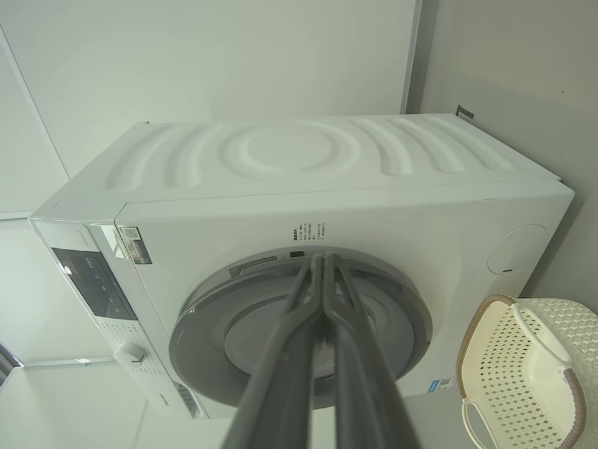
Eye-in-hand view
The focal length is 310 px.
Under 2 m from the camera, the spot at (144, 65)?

yes

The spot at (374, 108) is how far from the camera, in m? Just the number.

0.992

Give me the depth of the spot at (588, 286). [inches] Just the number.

17.8

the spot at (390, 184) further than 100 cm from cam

no

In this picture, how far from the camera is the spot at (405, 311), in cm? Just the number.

50.3

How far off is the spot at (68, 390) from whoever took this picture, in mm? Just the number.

1367

